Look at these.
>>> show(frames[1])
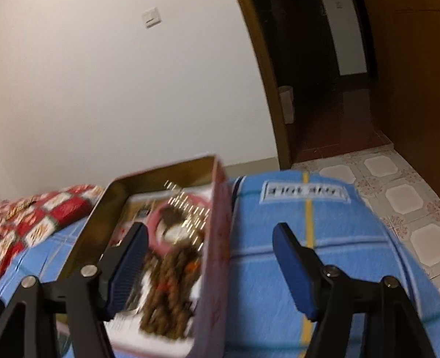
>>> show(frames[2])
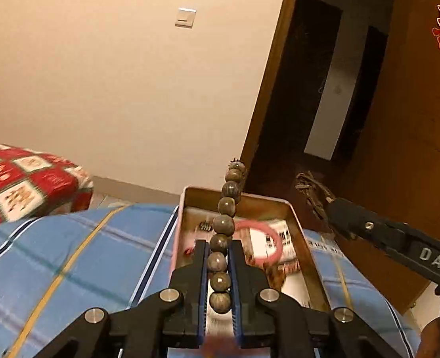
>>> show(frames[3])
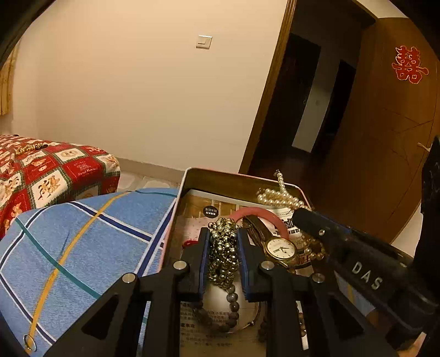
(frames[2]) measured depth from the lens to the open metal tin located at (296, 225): 292mm
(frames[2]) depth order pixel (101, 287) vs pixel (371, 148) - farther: pixel (371, 148)
